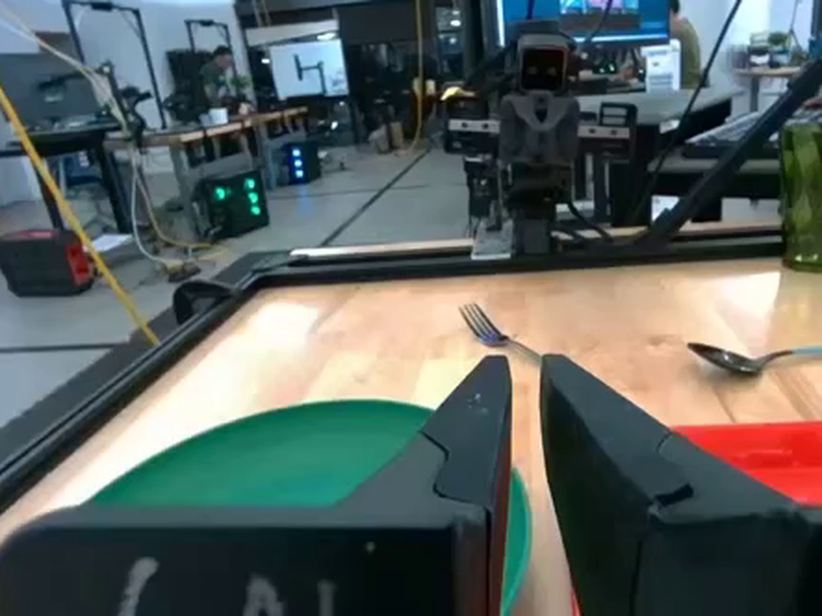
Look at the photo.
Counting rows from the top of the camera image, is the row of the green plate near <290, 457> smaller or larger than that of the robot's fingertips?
larger

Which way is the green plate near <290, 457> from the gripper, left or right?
left

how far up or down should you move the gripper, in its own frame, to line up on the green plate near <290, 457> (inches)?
down by 7.1 inches

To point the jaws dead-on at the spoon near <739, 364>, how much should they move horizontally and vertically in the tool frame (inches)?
right by 7.7 inches, down by 6.2 inches

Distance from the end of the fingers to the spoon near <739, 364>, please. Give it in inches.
16.0 inches

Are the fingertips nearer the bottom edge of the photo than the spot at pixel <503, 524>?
no

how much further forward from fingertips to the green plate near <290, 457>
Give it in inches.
9.1 inches

